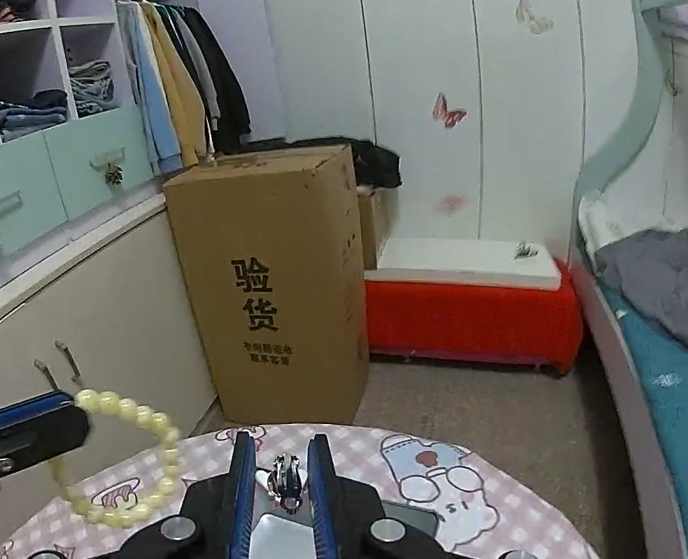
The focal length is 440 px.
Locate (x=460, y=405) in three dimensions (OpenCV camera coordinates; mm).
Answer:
(399, 408, 1392)

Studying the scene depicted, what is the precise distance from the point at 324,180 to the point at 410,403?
0.815 meters

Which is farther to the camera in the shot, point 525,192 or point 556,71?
point 525,192

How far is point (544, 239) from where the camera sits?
1594 mm

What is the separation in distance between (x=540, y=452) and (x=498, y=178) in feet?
3.158

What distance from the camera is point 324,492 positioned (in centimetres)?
8.9

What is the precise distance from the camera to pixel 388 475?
0.350 metres

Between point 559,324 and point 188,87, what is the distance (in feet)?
4.598

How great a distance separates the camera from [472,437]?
4.144 feet

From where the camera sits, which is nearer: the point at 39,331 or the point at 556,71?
the point at 39,331

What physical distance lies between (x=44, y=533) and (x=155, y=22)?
133.1cm

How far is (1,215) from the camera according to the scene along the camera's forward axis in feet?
2.286

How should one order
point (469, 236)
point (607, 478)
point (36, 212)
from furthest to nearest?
point (469, 236), point (607, 478), point (36, 212)

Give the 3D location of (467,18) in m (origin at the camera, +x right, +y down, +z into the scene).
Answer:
(0.464, -0.931, 1.309)

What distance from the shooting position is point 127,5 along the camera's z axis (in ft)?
3.279

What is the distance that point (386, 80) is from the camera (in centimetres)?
148.2

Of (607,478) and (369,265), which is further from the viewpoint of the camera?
(369,265)

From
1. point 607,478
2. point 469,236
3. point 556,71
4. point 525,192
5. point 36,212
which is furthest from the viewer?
point 469,236

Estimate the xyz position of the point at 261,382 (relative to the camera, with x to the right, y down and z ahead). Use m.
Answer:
(-0.248, 0.312, 1.287)

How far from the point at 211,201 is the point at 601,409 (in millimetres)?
1402

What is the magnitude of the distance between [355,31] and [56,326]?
4.470ft

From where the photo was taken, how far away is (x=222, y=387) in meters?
1.344

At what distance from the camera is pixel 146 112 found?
1111 millimetres
